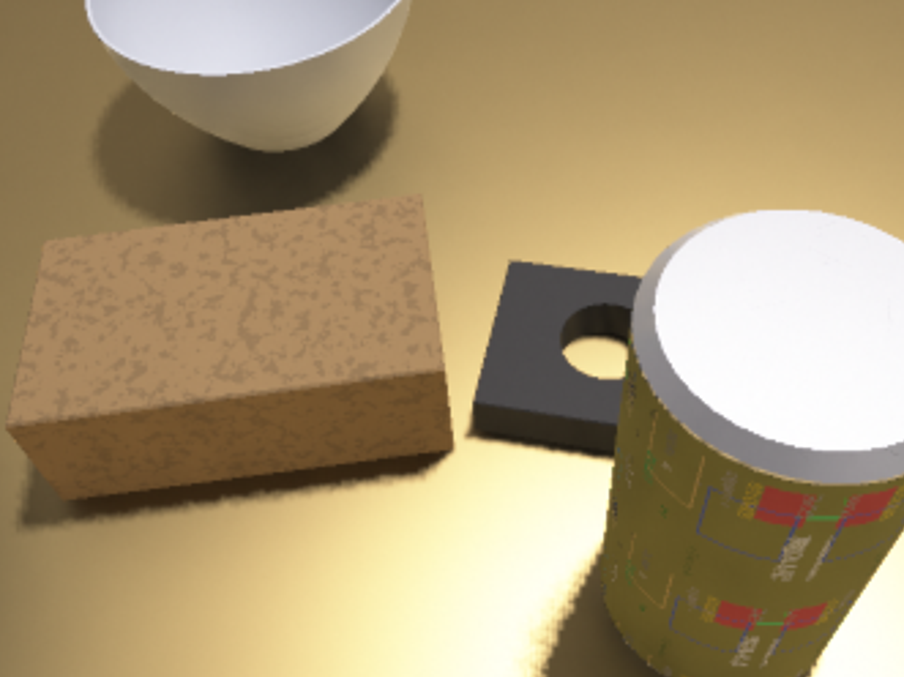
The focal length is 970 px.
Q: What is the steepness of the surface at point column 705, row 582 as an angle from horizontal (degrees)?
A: About 90°.
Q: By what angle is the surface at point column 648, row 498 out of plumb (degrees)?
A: About 0°.
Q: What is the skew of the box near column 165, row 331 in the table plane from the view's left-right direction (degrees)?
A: About 6°.
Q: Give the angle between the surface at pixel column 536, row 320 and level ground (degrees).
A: About 0°.
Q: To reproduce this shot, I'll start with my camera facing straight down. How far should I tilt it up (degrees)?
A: About 38°.
